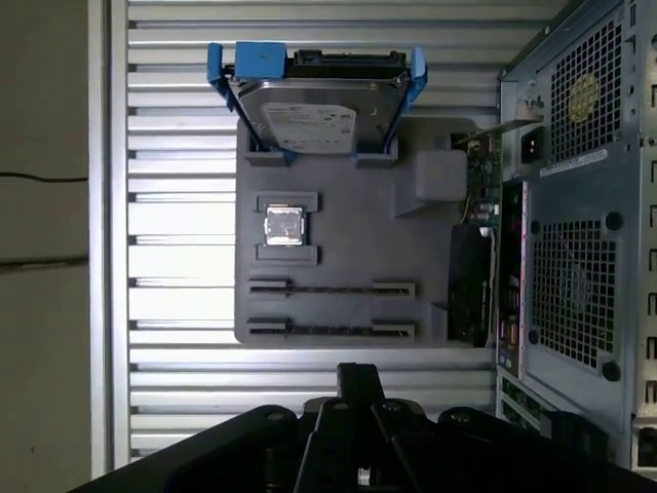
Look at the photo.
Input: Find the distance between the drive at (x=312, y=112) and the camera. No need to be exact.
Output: 26cm
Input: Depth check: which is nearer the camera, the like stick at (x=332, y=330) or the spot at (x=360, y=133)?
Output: the spot at (x=360, y=133)
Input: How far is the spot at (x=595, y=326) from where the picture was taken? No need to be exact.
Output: 23cm
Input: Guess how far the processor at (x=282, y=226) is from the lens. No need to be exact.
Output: 35cm
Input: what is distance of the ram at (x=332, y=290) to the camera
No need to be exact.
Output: 36cm
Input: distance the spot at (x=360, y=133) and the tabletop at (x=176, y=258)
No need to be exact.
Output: 20cm
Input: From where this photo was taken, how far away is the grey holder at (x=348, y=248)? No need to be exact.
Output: 36cm
